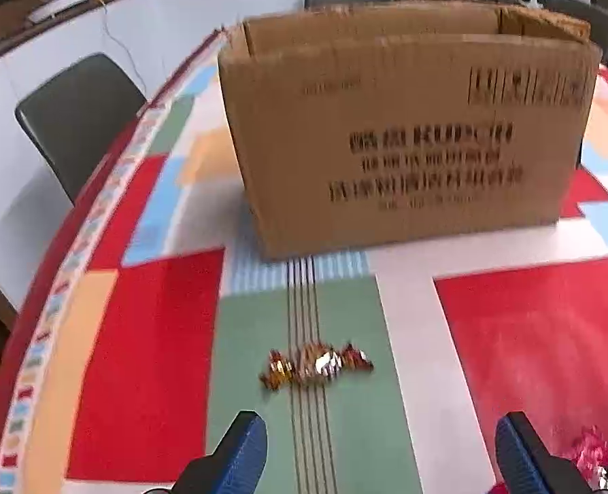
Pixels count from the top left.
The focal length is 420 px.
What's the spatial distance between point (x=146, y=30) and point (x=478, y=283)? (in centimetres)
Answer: Roughly 205.6 cm.
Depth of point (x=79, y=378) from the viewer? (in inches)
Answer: That's 10.1 in.
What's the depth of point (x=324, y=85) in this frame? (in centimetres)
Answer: 21.9 cm from the camera.
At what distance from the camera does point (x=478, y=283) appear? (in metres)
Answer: Close to 0.260 m.
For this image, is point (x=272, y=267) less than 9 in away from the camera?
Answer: no
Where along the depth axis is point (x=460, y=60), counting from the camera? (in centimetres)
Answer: Estimated at 20.7 cm.
